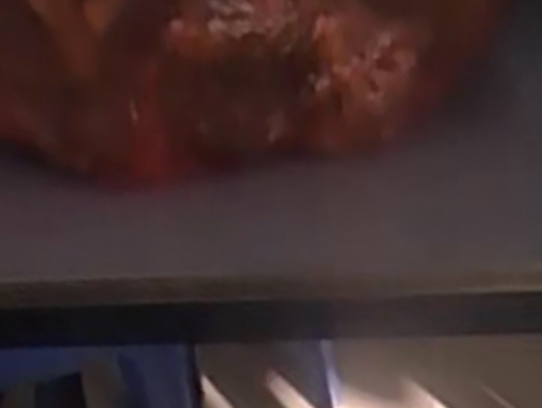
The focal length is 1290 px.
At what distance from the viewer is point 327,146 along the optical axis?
1.687 feet

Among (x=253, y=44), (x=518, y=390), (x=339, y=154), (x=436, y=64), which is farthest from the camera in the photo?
(x=518, y=390)

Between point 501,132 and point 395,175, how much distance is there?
126 mm

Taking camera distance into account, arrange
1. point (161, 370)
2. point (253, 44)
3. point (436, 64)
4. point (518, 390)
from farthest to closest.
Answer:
point (518, 390)
point (161, 370)
point (436, 64)
point (253, 44)

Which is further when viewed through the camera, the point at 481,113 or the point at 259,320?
the point at 481,113

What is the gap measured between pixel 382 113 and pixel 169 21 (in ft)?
0.316

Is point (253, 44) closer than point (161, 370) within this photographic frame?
Yes

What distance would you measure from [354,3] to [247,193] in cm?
8.8

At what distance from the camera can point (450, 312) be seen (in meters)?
0.480

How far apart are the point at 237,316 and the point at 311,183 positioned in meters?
0.060

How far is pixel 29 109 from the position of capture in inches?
19.28

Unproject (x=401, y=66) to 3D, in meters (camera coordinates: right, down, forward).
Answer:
(0.051, -0.054, 0.508)

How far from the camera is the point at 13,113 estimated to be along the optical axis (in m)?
0.498

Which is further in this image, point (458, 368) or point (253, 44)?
point (458, 368)

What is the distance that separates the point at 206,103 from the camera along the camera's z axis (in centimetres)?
48.0

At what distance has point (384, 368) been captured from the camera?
5.395 ft

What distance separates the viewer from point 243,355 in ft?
5.604

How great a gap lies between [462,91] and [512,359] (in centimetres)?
93.7

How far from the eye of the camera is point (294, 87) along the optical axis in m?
0.485

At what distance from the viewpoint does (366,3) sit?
1.704ft

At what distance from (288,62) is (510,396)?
3.711 feet

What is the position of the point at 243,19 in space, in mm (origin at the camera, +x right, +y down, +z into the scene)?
(-10, -66, 462)

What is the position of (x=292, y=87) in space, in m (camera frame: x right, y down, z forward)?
(0.008, -0.044, 0.484)
